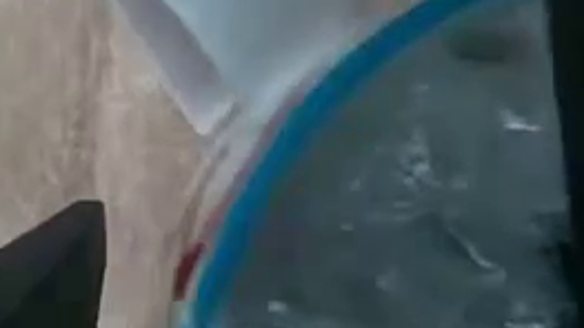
**Estimate the distance from the camera to pixel column 507, row 202.
1: 43mm
2: 22mm
3: 164mm
4: 84mm**
4: 84mm

**How much distance separates the camera from pixel column 485, row 324?
1: 142mm
2: 83mm**
2: 83mm

**What's the range from the camera to pixel column 81, row 304?
1: 41mm
2: 89mm**
2: 89mm

